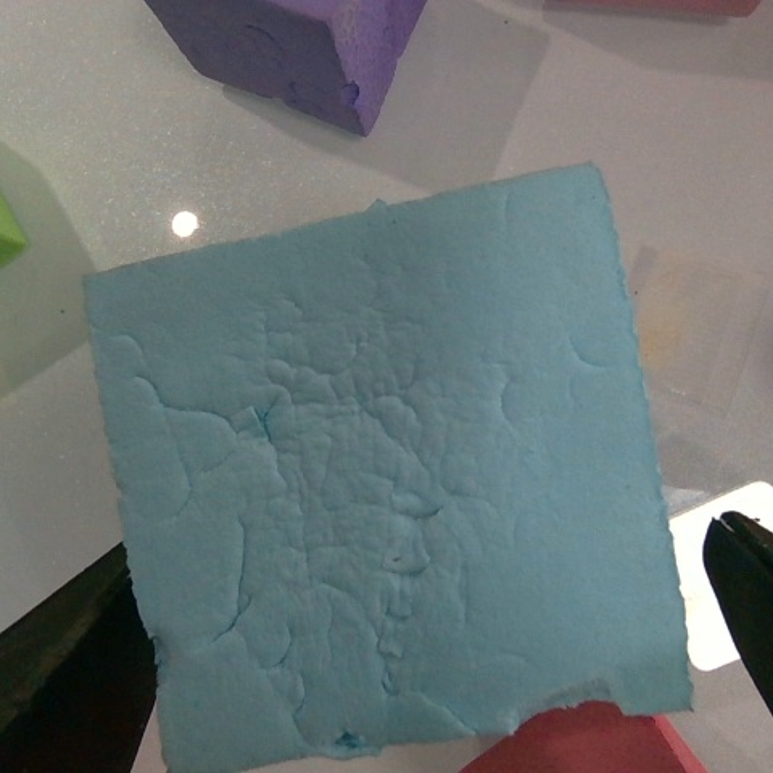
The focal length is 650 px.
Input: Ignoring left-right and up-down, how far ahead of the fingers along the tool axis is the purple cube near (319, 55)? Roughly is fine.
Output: 10 centimeters.
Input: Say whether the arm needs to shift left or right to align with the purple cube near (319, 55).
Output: Left.
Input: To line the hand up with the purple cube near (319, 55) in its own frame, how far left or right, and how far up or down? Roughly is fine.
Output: 2 centimeters to the left and 6 centimeters up.
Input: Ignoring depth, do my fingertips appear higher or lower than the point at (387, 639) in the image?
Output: Higher.
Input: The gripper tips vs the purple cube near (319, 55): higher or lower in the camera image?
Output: Lower.
